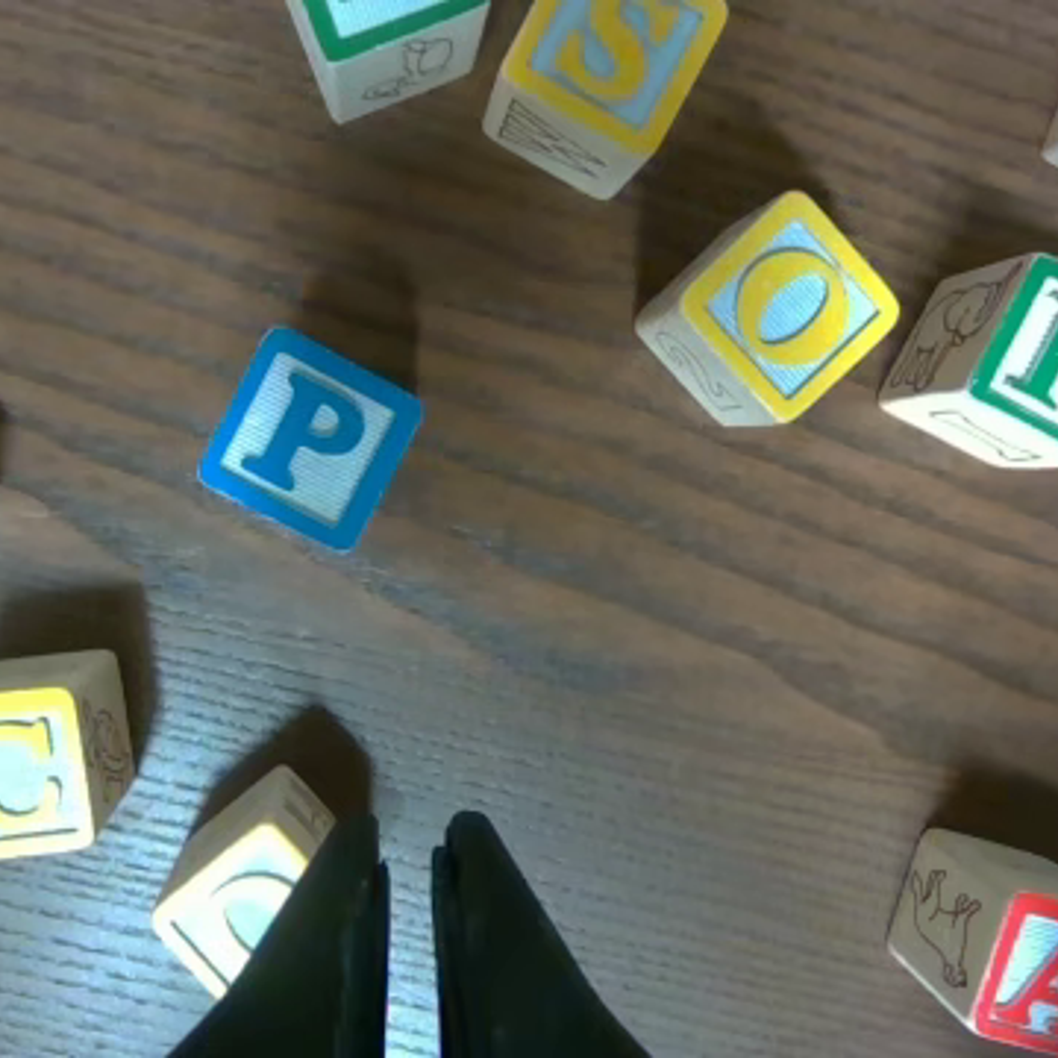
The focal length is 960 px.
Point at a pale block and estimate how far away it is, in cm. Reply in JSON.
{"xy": [251, 853], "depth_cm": 17.0}
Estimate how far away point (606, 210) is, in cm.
19.2
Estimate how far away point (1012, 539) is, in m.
0.200
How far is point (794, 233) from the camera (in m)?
0.163
